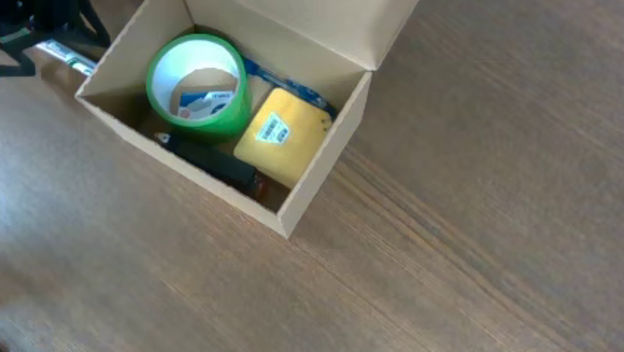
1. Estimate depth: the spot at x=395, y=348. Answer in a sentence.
I'd estimate 41.2 cm.
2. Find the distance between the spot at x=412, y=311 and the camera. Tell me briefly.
Roughly 42.0 cm from the viewpoint.
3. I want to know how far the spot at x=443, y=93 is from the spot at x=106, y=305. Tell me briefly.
About 37.7 cm.
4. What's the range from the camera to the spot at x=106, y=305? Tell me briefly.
Close to 42.2 cm.
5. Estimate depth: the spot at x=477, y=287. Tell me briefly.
42.6 cm.
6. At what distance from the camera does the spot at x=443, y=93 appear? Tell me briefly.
Looks like 47.6 cm.
